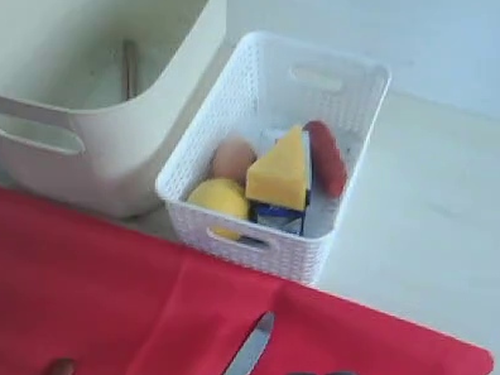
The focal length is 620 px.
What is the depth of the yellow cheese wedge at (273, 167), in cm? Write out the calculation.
True size: about 4.9 cm
Opposite edges: (250, 167), (309, 167)
Apparent size = 309 - 250 = 59 px
Distance = focal length * true size / apparent size = 620 * 4.9 / 59 = 51.5 cm
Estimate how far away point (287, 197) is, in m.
0.52
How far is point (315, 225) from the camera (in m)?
0.58
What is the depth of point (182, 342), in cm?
50.6
